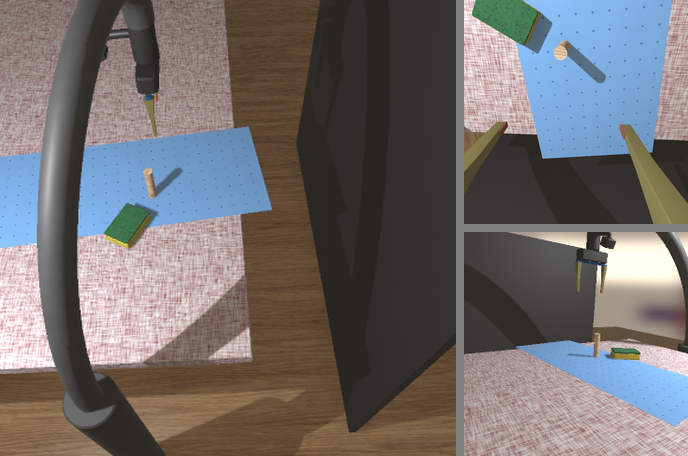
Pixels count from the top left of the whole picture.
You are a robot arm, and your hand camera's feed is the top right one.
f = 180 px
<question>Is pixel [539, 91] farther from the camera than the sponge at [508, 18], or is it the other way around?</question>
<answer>Pixel [539, 91].</answer>
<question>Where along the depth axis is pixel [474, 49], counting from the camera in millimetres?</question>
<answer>Roughly 318 mm.</answer>
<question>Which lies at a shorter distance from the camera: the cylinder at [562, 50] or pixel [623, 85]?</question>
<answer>The cylinder at [562, 50].</answer>
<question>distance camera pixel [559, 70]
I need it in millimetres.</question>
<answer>Roughly 331 mm.</answer>
